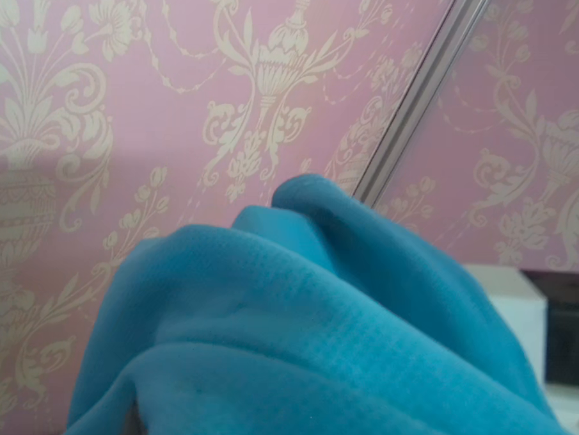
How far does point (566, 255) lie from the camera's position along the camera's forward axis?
70.1cm

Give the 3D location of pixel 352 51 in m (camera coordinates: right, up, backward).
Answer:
(0.075, 0.199, -0.582)

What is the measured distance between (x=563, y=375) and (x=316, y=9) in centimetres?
40.1

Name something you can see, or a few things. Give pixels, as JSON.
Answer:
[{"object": "cloth", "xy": [317, 398]}]

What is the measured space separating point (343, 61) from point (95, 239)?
0.374 metres

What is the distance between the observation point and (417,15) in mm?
649

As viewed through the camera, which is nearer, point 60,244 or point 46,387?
point 60,244

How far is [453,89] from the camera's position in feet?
2.436

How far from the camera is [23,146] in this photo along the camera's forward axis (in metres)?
0.302

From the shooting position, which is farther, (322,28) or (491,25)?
(491,25)

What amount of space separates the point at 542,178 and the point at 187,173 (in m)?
0.495

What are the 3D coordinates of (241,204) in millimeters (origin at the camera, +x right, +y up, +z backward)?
(-66, 17, -577)

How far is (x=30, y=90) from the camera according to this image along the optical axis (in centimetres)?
28.4

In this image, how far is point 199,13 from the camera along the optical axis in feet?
1.213

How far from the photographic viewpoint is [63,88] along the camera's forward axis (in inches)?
11.99

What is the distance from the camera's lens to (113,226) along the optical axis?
42.3 cm

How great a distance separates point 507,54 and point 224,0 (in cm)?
47.0
